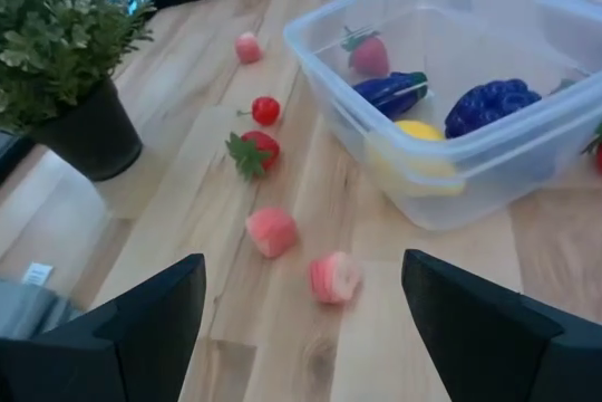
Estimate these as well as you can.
Query: If the image were rotated 180 degrees, which side of the pink fruit at (271, 228) would the tupperware be on, left or right?
Result: left
Query: Hooking the tupperware and towing it rightward across the picture would take it which way, away from the centre or toward the centre?
Result: away from the centre
Query: After mirroring the image left-to-right, which would appear higher, the tupperware or the pink fruit at (271, 228)?
Result: the tupperware
